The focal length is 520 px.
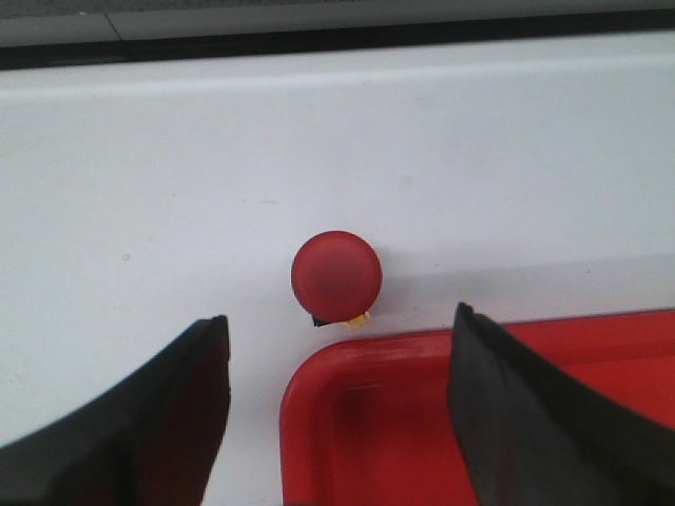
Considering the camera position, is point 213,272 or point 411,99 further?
point 411,99

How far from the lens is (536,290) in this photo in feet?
0.97

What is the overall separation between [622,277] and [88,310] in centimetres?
30.2

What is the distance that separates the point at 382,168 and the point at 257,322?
0.12m

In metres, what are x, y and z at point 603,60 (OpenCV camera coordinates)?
(0.170, -0.108, 0.334)

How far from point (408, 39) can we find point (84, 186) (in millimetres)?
216

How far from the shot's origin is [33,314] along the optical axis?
285mm

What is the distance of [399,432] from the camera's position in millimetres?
277

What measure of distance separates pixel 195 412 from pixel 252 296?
198 millimetres

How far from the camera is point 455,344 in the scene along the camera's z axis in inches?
4.56

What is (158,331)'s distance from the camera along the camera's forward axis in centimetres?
28.5

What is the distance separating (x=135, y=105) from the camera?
31.3 cm

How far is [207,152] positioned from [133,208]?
2.09 inches

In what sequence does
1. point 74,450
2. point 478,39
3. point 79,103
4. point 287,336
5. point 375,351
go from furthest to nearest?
point 478,39 → point 79,103 → point 287,336 → point 375,351 → point 74,450

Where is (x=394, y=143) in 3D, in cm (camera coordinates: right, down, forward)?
(3.5, -5.2, 31.6)

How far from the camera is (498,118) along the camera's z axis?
12.71 inches

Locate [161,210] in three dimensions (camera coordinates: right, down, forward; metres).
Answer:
(-0.102, -0.011, 0.300)

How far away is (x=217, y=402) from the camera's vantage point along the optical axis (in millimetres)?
108

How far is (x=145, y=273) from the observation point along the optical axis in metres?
0.29

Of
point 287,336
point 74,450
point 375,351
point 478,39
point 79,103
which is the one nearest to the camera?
point 74,450

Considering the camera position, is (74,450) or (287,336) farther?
(287,336)

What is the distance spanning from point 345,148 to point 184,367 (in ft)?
0.77

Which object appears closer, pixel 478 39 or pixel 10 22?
pixel 10 22
